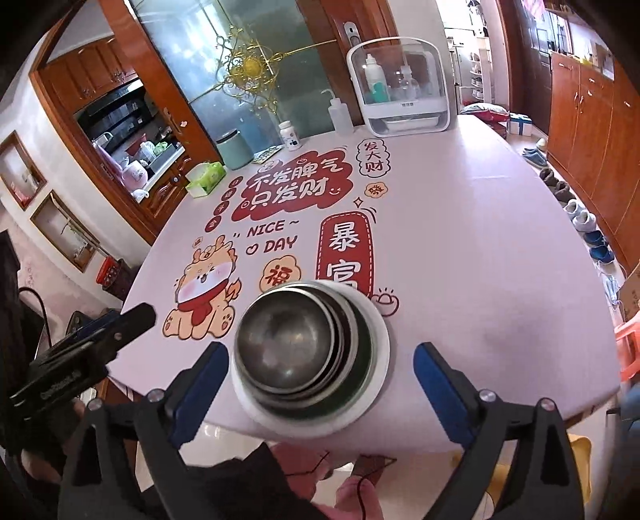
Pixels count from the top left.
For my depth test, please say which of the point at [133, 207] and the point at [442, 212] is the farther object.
I think the point at [133, 207].
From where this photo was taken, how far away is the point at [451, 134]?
Depth: 54.4 centimetres.
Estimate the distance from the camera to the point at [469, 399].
About 6.9 centimetres.
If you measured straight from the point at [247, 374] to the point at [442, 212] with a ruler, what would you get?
Around 40.5 centimetres.
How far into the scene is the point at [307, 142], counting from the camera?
About 74.9 centimetres from the camera.
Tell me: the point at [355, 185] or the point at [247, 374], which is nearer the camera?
Going with the point at [247, 374].
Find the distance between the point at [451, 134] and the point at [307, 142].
It comes to 47.0 centimetres.
